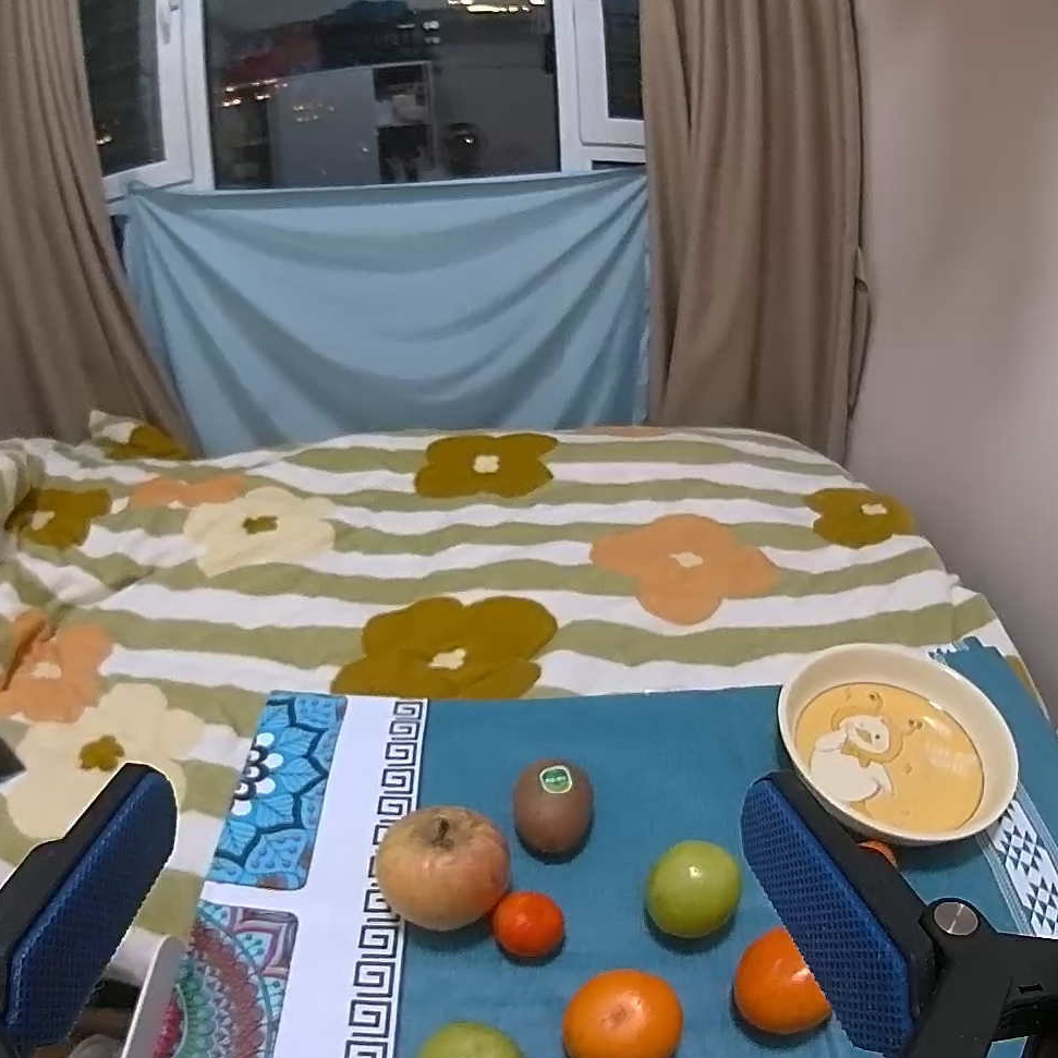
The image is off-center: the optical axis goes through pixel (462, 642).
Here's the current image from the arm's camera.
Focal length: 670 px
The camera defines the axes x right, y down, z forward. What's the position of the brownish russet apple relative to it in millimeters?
(-10, 147, 322)
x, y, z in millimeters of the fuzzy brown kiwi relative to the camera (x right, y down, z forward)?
(53, 136, 383)
